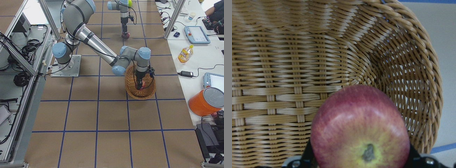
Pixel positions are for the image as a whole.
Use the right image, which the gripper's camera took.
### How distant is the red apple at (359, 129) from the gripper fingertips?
6.4 centimeters.

